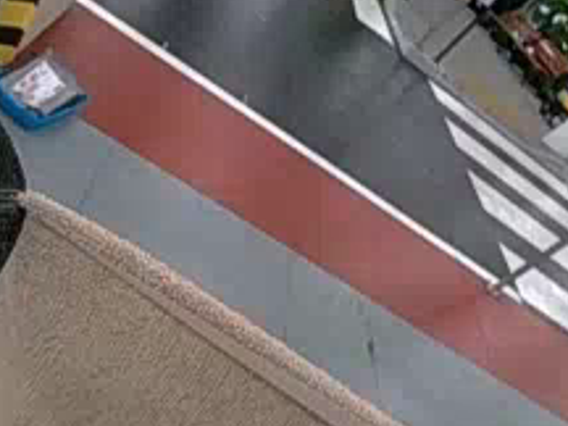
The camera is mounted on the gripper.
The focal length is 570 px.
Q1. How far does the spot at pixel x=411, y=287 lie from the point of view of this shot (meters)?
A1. The depth is 2.867 meters.

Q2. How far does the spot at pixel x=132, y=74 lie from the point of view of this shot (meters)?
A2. The depth is 2.522 meters.

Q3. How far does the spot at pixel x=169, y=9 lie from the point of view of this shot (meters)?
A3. The depth is 3.312 meters.

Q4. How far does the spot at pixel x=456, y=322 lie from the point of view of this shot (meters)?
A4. The depth is 2.922 meters.

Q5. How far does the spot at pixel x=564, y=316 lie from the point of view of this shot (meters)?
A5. The depth is 3.925 meters.

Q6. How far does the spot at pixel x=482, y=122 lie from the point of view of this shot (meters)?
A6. The depth is 6.607 meters.

